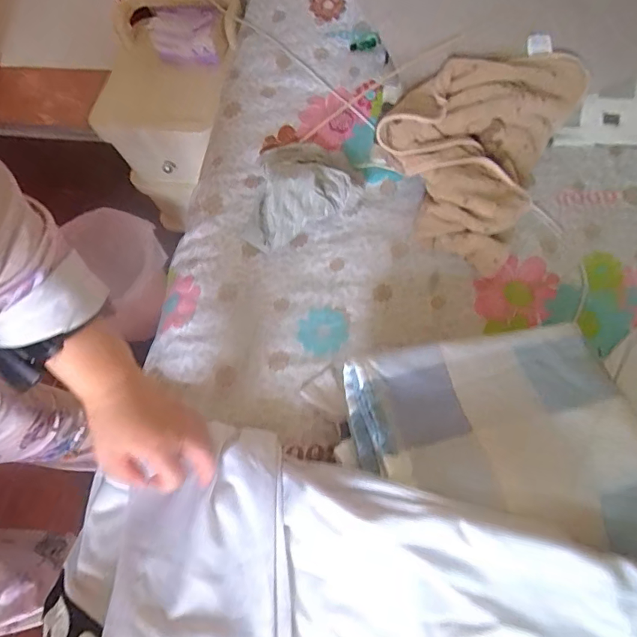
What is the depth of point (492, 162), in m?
0.560
